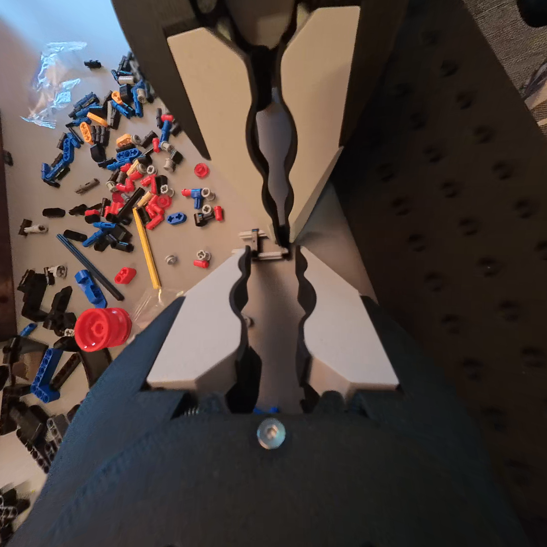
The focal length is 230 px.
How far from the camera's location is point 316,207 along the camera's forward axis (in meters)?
0.154

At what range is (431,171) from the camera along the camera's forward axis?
0.121m

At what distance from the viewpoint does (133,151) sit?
0.195 metres

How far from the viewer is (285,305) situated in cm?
15.2

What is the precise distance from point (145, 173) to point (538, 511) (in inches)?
11.91

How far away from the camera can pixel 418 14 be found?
0.131m

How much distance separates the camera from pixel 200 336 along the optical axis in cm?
7.6

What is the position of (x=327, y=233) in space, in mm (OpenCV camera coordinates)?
(35, -26, 150)

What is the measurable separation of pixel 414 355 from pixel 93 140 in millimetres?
287

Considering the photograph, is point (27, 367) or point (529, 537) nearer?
point (529, 537)

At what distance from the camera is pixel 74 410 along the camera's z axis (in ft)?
0.581

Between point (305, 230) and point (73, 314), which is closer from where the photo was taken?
point (305, 230)

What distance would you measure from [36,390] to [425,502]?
0.270m

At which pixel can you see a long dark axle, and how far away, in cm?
(89, 266), 19.3 cm

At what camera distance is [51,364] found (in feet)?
0.622

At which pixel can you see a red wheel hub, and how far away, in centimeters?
(102, 329), 17.5 centimeters

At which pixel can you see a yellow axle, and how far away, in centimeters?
(146, 247), 18.1 centimeters

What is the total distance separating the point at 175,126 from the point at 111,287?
140mm

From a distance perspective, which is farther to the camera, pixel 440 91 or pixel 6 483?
pixel 6 483

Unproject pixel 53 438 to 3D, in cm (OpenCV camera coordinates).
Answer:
(-17.0, 12.8, 17.8)

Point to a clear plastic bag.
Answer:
(51, 85)
